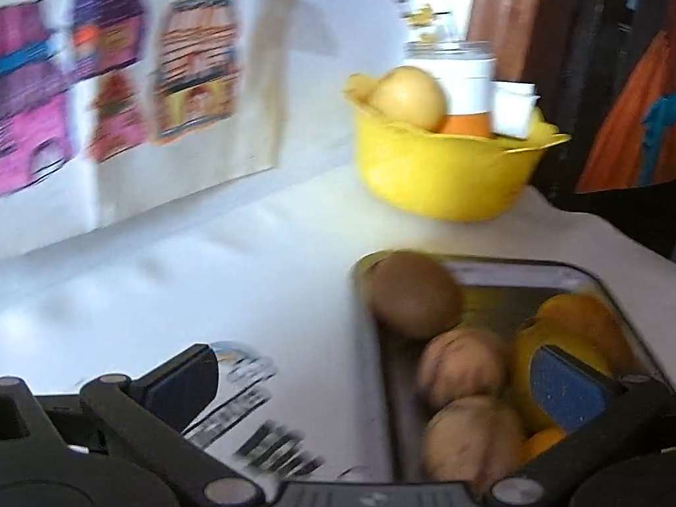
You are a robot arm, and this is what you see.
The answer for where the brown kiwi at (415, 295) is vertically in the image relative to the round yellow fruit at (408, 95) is down.
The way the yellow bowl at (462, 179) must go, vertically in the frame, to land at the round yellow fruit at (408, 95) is up.
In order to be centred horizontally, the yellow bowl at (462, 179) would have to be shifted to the left.
